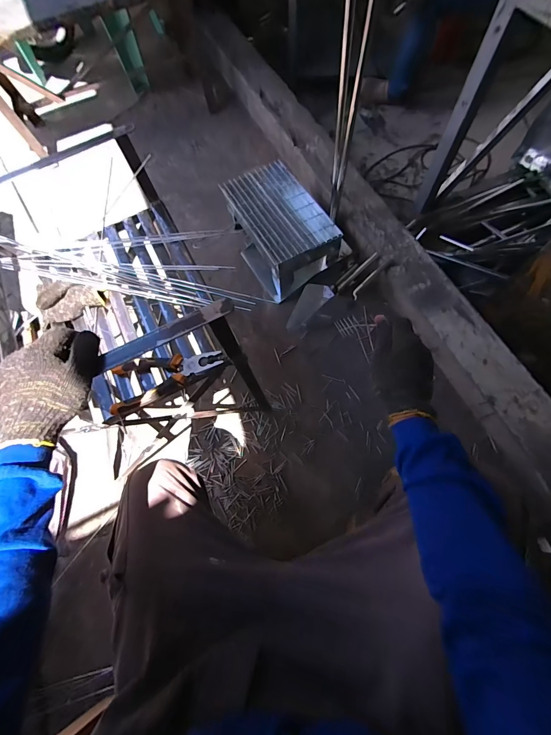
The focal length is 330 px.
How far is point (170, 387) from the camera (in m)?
0.54
